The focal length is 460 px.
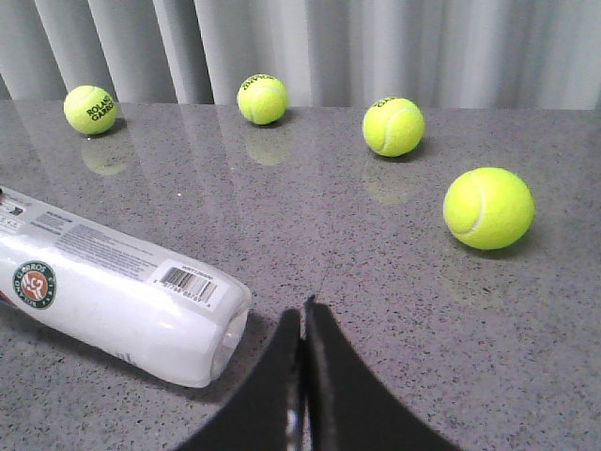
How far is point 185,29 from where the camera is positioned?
70.3cm

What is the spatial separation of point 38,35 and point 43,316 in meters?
0.704

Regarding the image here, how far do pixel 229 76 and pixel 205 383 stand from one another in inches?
21.61

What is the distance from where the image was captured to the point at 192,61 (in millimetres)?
732

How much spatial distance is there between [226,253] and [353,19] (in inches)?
15.70

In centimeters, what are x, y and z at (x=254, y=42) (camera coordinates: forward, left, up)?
(69.4, 6.4, 25.7)

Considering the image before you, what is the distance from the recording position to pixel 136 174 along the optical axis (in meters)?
0.554

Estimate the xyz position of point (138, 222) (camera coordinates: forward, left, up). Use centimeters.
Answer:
(46.8, 16.0, -0.8)

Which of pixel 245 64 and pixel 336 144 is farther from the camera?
pixel 245 64

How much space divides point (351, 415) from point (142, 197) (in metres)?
0.475

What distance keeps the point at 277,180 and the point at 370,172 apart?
0.336 feet

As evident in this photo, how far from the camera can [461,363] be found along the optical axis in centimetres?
29.7

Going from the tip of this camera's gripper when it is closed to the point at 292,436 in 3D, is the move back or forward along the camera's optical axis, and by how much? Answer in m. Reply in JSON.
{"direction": "back", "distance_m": 0.051}

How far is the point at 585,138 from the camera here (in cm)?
52.5

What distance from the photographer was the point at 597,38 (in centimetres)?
55.3

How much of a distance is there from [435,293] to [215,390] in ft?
0.565

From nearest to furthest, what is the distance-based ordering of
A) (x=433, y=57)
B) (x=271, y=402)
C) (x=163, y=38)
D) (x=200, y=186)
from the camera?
(x=271, y=402) → (x=200, y=186) → (x=433, y=57) → (x=163, y=38)

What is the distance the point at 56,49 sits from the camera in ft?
2.508

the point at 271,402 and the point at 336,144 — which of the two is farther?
the point at 336,144

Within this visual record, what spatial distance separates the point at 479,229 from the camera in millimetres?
355

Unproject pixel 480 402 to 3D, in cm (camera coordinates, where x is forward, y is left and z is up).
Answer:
(27.4, -10.7, -11.0)

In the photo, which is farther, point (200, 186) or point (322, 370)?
point (200, 186)

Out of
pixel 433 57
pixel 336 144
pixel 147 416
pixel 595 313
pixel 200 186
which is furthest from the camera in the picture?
pixel 433 57

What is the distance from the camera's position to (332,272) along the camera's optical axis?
1.240 feet

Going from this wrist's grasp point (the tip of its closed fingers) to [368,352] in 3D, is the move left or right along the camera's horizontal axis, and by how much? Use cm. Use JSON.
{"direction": "right", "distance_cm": 4.4}

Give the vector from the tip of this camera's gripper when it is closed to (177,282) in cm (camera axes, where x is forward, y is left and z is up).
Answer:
(15.6, 7.4, -0.8)

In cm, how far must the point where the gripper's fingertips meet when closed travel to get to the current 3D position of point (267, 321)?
23.0
